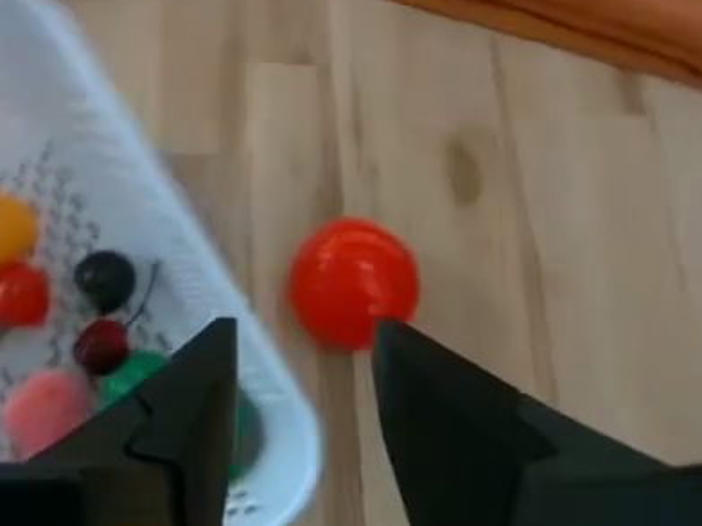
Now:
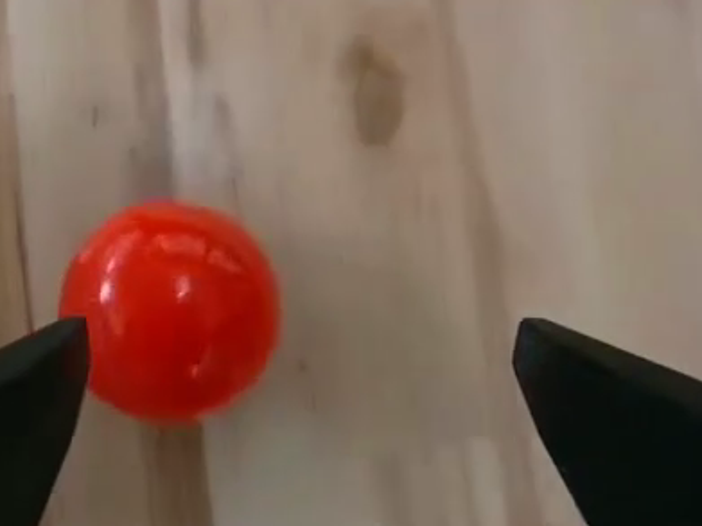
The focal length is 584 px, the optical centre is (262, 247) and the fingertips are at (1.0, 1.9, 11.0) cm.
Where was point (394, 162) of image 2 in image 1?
[476, 216]
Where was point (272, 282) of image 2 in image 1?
[415, 275]
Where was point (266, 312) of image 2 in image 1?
[412, 291]
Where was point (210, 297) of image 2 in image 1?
[382, 277]
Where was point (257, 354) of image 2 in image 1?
[407, 312]
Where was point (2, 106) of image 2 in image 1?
[242, 159]
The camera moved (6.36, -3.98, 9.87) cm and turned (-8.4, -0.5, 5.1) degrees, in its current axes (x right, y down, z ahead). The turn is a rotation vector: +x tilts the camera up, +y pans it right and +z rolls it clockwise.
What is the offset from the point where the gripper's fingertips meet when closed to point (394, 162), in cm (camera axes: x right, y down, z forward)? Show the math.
Match in image 1: (476, 216)
Lens distortion: small
Without the rotation = (476, 216) rotated by (8.4, 0.5, -5.1) degrees = (479, 109)
Parallax in x = 479 − 394 = 85 px
Pixels from centre = 479 − 262 = 217 px
Depth = (focal length × move right − pixels from centre × move ahead) ÷ parallax = (584 × 6.36 − 217 × 9.87) ÷ 85 = (3714.24 − 2141.79) ÷ 85 = 1572.45 ÷ 85 = 18.5 cm
Right of the camera = (x − centre x) × depth ÷ focal length = (394 − 262) × 18.5 ÷ 584 = 4.2 cm
Down from the camera = (y − centre y) × depth ÷ focal length = (162 − 247) × 18.5 ÷ 584 = -2.7 cm
Offset = (right, down, depth) − fingertips = (4.2, -2.7, 18.5) − (1.0, 1.9, 11.0) = (3.2, -4.6, 7.5) cm
Between the fingers? no
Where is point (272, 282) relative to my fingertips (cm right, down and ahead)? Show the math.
Match in image 1: (415, 275)
Lens distortion: small
Without the rotation = (415, 275) rotated by (8.4, 0.5, -5.1) degrees = (419, 175)
Parallax in x = 419 − 272 = 147 px
Pixels from centre = 419 − 262 = 157 px
Depth = (focal length × move right − pixels from centre × move ahead) ÷ parallax = (584 × 6.36 − 157 × 9.87) ÷ 147 = (3714.24 − 1549.59) ÷ 147 = 2164.65 ÷ 147 = 14.7 cm
Right of the camera = (x − centre x) × depth ÷ focal length = (272 − 262) × 14.7 ÷ 584 = 0.3 cm
Down from the camera = (y − centre y) × depth ÷ focal length = (282 − 247) × 14.7 ÷ 584 = 0.9 cm
Offset = (right, down, depth) − fingertips = (0.3, 0.9, 14.7) − (1.0, 1.9, 11.0) = (-0.7, -1.0, 3.7) cm
Between the fingers? no
